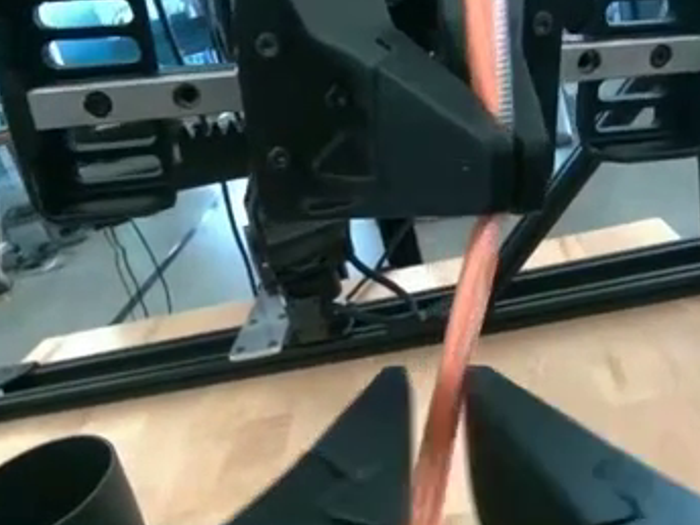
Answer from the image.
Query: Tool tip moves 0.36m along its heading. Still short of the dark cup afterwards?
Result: no
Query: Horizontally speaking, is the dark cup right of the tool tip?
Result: no
